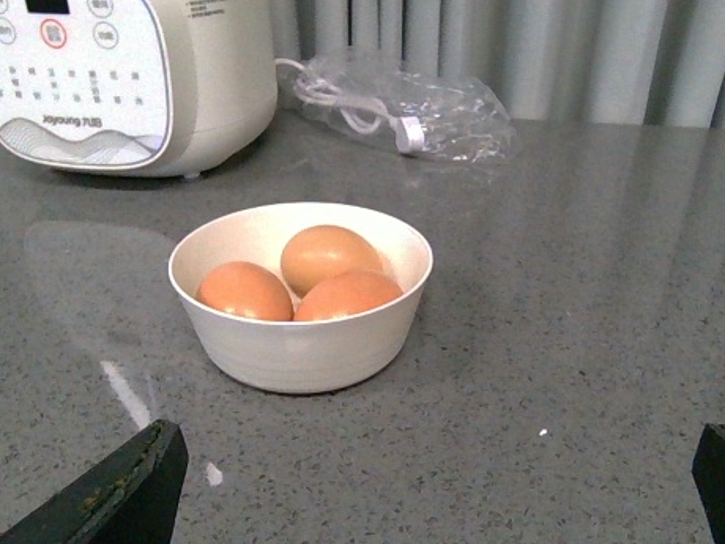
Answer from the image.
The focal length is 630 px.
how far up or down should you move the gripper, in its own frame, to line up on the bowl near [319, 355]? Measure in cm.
7.5 centimeters down
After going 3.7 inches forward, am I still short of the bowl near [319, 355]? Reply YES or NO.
YES
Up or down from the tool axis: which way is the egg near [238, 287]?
down
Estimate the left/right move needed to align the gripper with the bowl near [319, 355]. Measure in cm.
3.2 centimeters left
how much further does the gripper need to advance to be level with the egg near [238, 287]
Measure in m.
about 0.159 meters
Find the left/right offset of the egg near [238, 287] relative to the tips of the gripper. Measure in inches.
2.7 inches left
